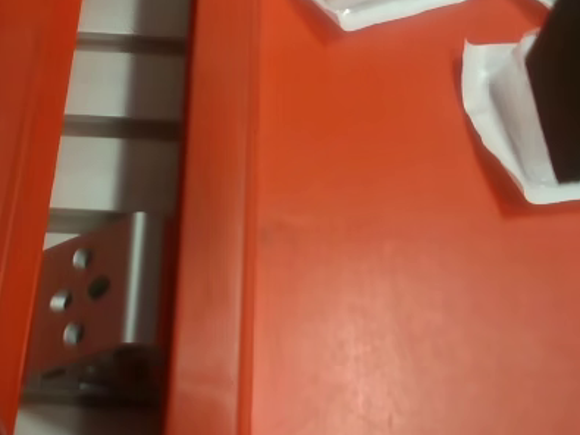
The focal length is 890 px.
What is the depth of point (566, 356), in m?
0.277
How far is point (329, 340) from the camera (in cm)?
27.8
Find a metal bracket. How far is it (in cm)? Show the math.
Location: (94, 334)
Edge pixels: (92, 386), (98, 229)
Span in pixels = √((98 − 92)² + (386 − 229)²) = 157 px
Real span ≈ 4.6 cm
Depth = focal length × real span / span in pixels = 890 × 4.6 / 157 = 26.1 cm
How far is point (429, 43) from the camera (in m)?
0.341
